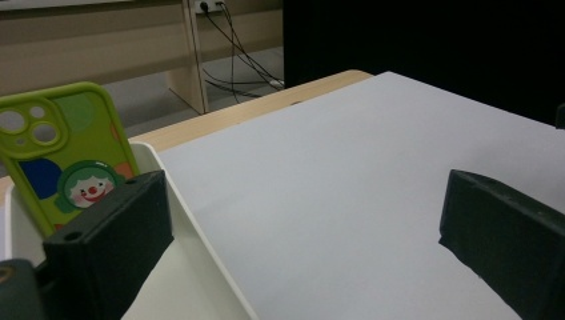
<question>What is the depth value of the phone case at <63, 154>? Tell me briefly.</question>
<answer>About 20.9 cm from the camera.</answer>
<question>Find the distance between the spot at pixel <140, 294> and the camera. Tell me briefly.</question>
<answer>Estimated at 23.3 cm.</answer>
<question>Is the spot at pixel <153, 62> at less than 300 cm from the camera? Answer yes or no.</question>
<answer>yes</answer>
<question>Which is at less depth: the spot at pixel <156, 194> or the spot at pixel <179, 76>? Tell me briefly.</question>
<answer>The spot at pixel <156, 194> is closest.</answer>
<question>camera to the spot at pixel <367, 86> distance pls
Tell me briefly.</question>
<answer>Estimated at 60.2 cm.</answer>
